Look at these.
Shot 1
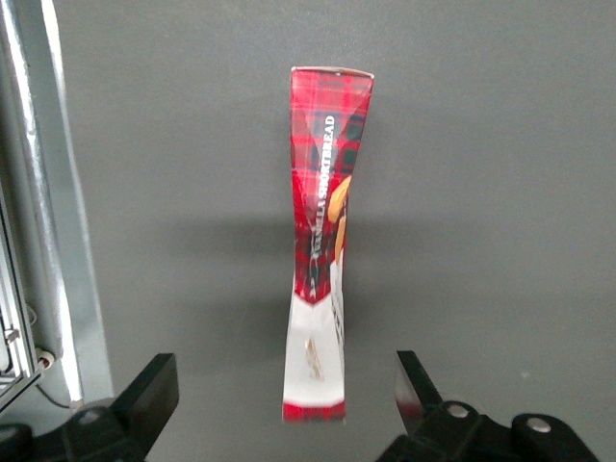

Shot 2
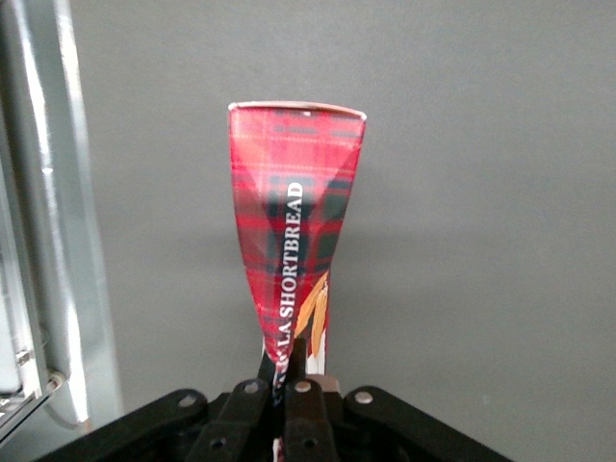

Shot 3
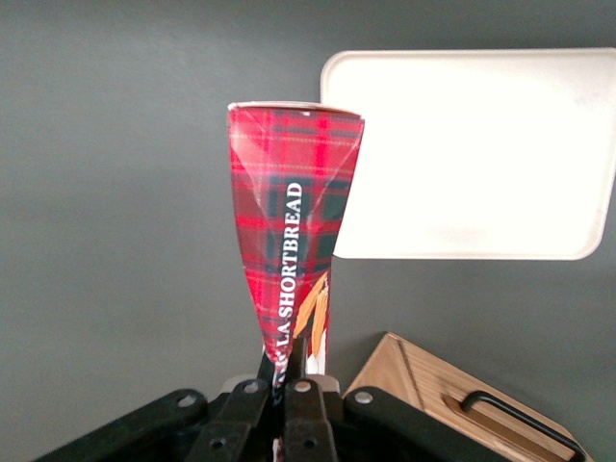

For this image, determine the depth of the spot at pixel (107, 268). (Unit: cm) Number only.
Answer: 55
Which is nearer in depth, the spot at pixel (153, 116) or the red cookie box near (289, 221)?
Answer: red cookie box near (289, 221)
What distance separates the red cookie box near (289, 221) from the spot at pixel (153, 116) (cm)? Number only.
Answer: 45
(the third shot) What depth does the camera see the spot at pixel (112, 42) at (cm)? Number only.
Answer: 47
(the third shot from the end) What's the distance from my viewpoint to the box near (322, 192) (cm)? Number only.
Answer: 19
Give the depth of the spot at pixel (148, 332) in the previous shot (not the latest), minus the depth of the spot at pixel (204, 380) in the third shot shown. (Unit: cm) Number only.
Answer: -22
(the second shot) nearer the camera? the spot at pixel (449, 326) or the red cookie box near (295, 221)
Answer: red cookie box near (295, 221)
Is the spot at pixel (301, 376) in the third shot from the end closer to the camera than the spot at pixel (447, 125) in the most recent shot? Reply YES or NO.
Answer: YES
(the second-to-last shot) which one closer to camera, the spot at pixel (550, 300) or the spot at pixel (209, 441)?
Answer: spot at pixel (209, 441)
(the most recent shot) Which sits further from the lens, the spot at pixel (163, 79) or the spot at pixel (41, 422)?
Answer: spot at pixel (41, 422)
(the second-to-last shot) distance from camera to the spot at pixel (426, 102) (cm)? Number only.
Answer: 32
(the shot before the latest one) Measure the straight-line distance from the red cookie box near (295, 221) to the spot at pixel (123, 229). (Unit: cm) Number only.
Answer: 29
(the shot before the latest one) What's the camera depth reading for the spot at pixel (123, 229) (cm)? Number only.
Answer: 35
